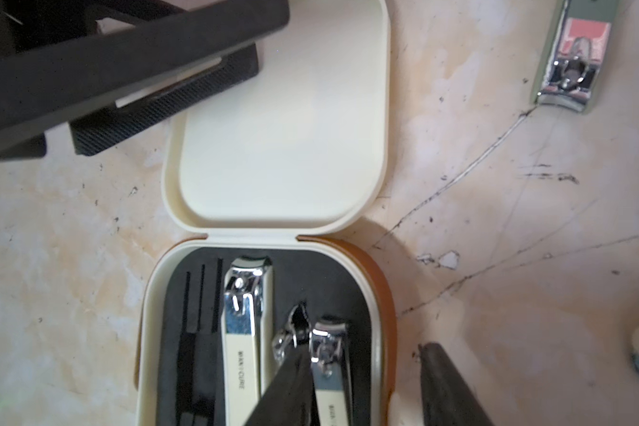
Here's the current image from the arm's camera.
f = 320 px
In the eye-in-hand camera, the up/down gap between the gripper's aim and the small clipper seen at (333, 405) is 22 millimeters down.
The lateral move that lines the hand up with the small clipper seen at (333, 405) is 9 millimeters left.
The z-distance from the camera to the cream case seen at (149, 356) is 140 millimeters.
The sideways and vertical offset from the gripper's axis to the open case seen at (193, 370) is 70 millimeters left and 34 millimeters down.
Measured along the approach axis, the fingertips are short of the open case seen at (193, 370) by 26 millimeters.
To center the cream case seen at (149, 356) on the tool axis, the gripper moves 91 millimeters left and 34 millimeters down.
